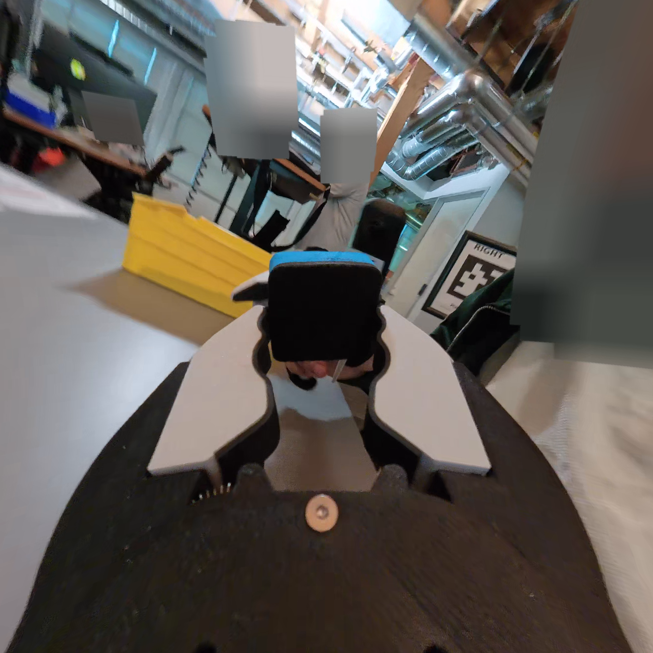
Let me know the depth of the point at column 129, row 316.
1: 0.293m 2: 0.161m 3: 0.049m 4: 0.089m
1
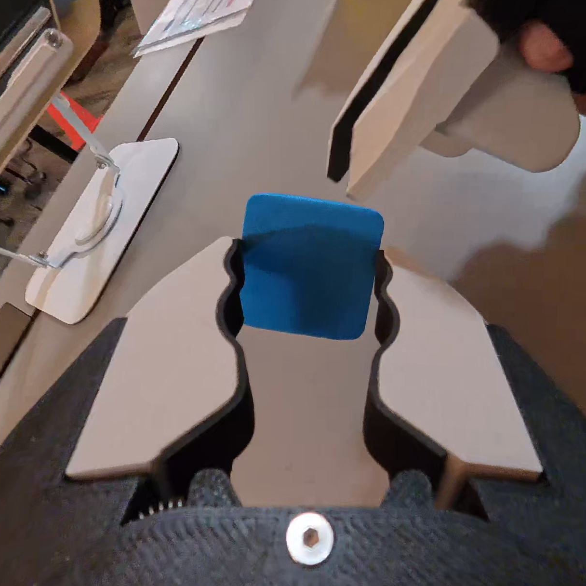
Let me know the depth of the point at column 232, row 182.
1: 0.346m 2: 0.722m
1
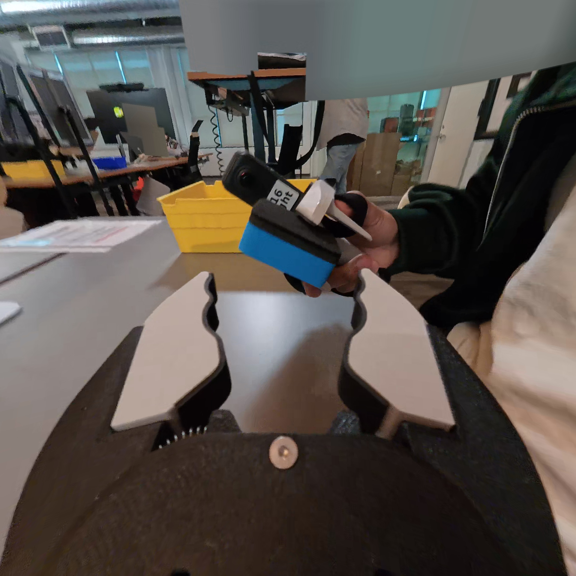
Let me know the depth of the dark sleeve at column 467, row 234.
1: 0.473m 2: 0.298m
2
